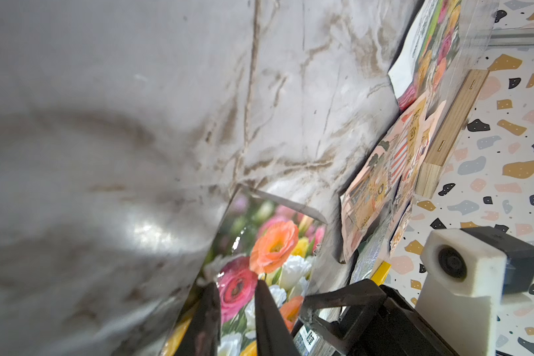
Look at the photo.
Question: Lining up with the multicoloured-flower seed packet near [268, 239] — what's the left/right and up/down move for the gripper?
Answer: right: 1.5 cm; up: 0.8 cm

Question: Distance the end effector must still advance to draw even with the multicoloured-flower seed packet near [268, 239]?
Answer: about 2.1 cm

